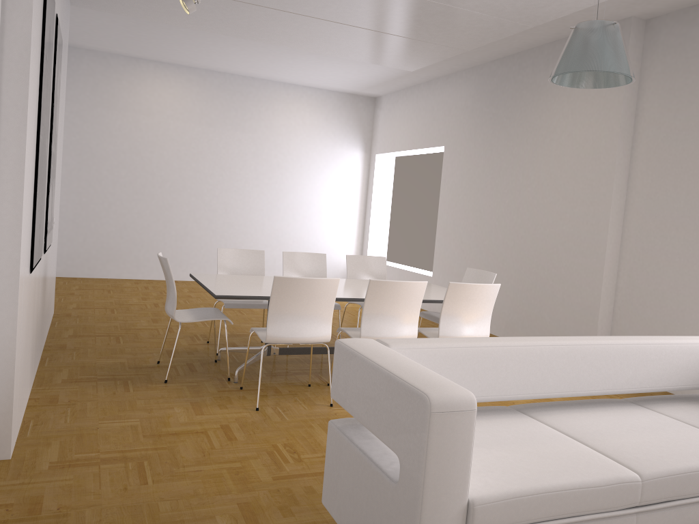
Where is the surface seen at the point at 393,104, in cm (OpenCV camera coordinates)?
(76, -251, 1046)

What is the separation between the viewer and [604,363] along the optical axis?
298 cm

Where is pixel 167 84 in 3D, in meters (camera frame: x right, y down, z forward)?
(-2.92, -2.65, 9.70)

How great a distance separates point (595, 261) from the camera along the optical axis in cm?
612

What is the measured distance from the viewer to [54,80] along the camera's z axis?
4610 millimetres

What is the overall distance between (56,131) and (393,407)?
4.13 metres

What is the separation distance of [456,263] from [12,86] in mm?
6399

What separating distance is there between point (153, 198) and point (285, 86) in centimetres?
294

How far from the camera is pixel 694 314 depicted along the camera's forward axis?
5298mm

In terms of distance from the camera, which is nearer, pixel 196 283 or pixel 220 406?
pixel 220 406

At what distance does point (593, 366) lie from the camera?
9.66 ft

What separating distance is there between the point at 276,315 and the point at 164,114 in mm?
6677

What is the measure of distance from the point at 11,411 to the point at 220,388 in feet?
5.39

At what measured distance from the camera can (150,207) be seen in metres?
9.77

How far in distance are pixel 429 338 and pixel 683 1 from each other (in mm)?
4553

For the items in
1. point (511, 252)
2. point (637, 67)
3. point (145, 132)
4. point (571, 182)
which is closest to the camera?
point (637, 67)

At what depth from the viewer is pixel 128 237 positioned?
9.69m

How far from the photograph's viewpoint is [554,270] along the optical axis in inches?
262

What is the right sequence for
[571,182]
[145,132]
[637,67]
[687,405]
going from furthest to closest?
[145,132] > [571,182] > [637,67] > [687,405]

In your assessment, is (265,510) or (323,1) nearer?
(265,510)

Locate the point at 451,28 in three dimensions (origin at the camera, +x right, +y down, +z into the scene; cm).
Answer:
(104, -224, 616)

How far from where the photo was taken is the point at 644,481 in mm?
2242

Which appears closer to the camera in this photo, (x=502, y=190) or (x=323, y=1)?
(x=323, y=1)
